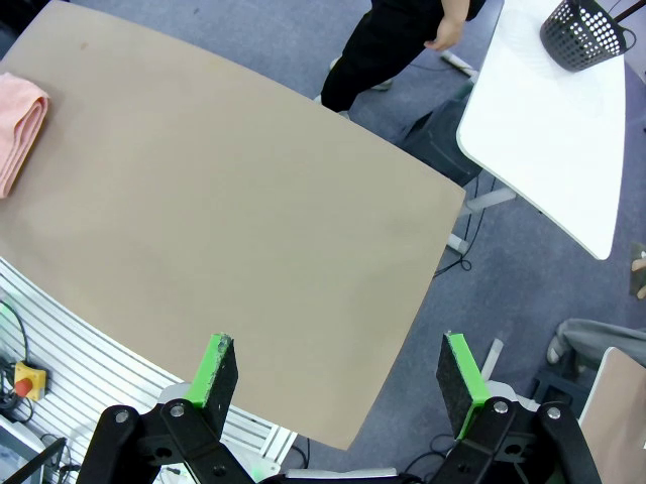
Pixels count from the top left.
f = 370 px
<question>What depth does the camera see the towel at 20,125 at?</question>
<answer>51.9 cm</answer>
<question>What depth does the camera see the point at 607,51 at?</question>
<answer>70.3 cm</answer>
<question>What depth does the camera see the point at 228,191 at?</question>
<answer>66.1 cm</answer>
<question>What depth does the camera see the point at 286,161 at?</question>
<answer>68.5 cm</answer>
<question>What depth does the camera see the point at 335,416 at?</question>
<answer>65.6 cm</answer>
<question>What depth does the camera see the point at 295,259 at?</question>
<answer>67.2 cm</answer>
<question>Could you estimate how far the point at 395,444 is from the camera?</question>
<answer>161.0 cm</answer>
